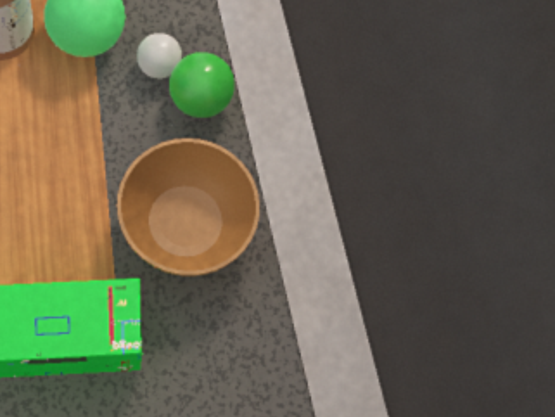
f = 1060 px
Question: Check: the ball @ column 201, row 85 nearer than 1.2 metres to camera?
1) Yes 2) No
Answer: 1)

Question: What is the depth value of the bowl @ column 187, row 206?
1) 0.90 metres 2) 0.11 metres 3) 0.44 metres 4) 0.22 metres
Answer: 1)

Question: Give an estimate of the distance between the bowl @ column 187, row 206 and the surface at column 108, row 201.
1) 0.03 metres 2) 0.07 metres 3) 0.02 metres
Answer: 2)

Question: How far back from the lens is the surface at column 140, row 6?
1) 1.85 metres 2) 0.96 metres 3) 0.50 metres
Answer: 2)

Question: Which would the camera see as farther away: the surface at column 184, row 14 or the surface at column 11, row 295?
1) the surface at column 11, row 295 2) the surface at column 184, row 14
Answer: 2)

